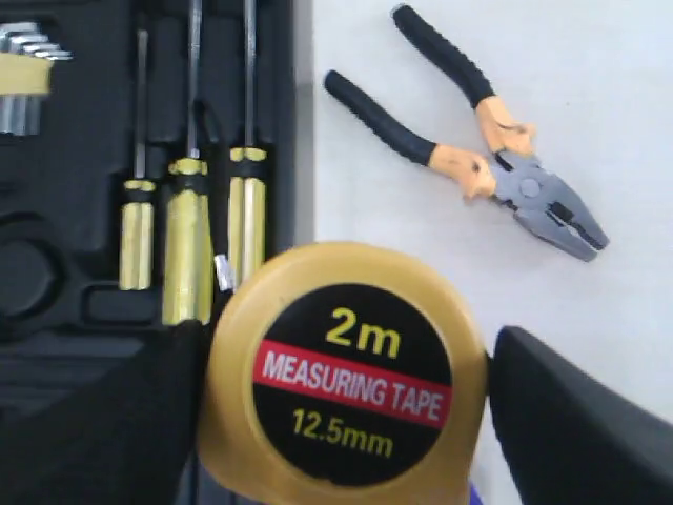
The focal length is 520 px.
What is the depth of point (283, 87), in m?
0.25
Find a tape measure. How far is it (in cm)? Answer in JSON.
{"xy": [344, 395], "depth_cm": 10.7}
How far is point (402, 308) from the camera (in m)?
0.11
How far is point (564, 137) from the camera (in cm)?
25.7
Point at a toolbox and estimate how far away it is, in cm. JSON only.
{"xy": [70, 325], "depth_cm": 24.5}
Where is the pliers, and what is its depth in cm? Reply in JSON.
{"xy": [512, 178], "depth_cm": 24.2}
